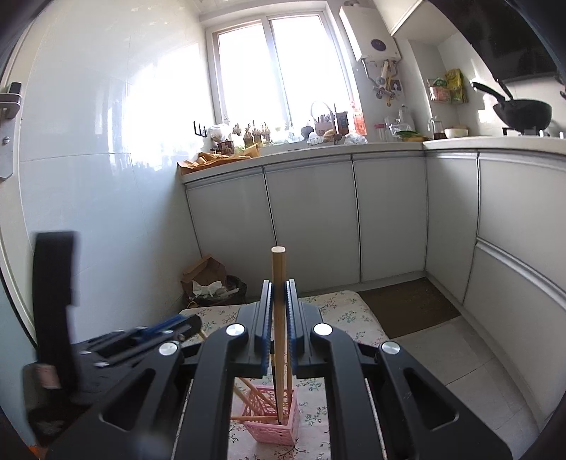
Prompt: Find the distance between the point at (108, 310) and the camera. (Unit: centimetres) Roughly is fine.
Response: 44

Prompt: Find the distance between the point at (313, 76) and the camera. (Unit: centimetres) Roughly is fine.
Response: 134

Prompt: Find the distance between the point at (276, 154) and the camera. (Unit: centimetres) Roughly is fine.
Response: 91

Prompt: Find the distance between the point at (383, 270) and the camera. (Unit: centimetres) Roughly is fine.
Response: 105

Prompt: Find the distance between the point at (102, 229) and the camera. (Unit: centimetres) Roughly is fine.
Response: 47

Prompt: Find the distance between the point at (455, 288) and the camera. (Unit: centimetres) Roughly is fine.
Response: 74

